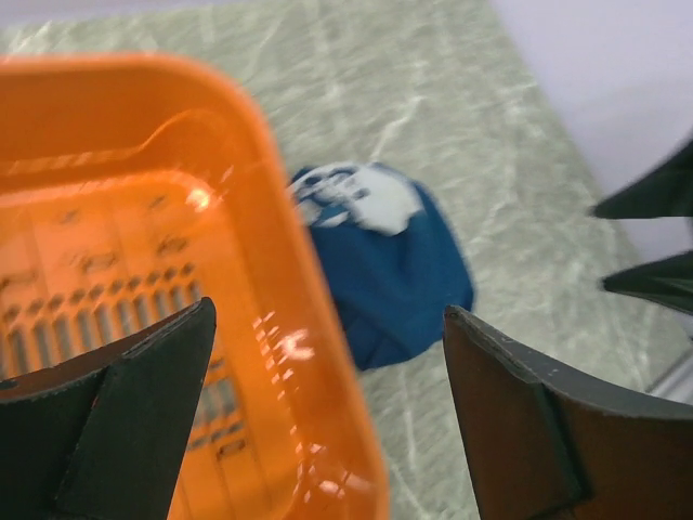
Depth check: is the point at (225, 417) in front of the point at (502, 219) from the camera's point of view? Answer yes or no.
=> Yes
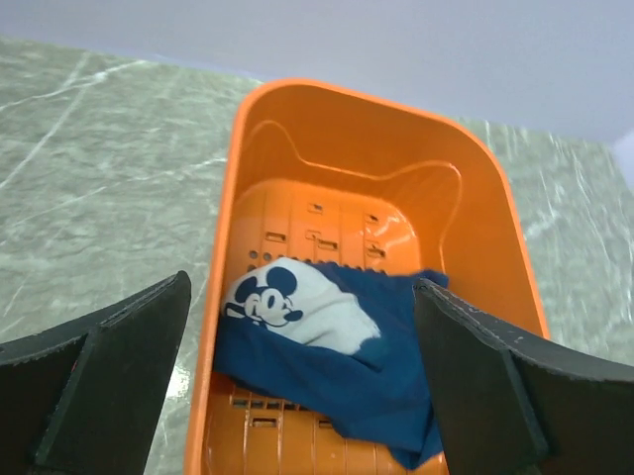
Depth check: is the point at (448, 344) in front of the point at (271, 427) from the camera's point of view? Answer yes or no.
=> Yes
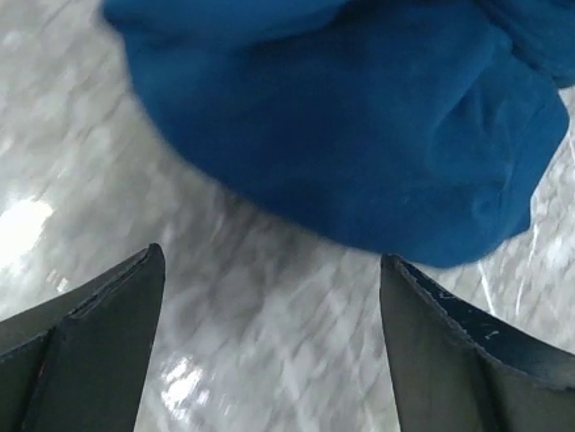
Depth check: is the point at (521, 252) in front of the point at (227, 286) from the camera's point of view? Answer yes or no.
=> No
